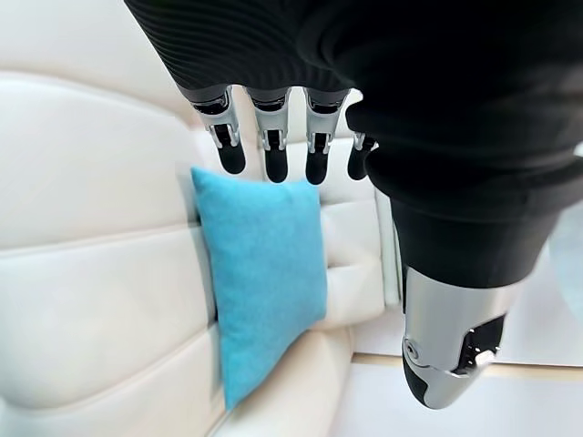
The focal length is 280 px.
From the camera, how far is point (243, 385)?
1.676 feet

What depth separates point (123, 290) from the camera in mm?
373

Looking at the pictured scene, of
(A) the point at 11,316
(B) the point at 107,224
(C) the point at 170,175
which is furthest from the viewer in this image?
(C) the point at 170,175

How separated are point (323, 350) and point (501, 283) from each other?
81.7 centimetres

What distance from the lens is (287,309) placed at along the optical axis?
1.934 feet

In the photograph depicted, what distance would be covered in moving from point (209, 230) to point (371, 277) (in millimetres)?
553

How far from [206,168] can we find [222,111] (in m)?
0.424

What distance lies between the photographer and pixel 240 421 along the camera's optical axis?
1.732 feet

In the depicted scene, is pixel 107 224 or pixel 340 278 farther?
pixel 340 278

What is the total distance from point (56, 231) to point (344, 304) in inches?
28.03

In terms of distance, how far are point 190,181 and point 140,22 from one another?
1.494 ft

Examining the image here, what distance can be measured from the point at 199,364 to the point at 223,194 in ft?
0.942

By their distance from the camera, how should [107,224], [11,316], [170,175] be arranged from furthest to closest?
1. [170,175]
2. [107,224]
3. [11,316]

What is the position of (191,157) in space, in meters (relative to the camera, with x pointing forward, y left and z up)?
(0.507, 0.188, 0.137)

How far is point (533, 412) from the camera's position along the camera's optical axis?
2.882 feet

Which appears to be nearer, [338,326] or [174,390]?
[174,390]

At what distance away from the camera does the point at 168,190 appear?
452 millimetres

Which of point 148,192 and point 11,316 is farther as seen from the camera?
point 148,192

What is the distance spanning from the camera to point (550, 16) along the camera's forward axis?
4.0cm

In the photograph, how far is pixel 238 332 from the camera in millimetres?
506

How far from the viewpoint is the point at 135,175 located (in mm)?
403

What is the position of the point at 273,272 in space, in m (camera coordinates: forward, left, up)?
(0.557, 0.047, -0.074)

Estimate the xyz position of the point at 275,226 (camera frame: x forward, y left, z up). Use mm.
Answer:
(568, 45, 17)
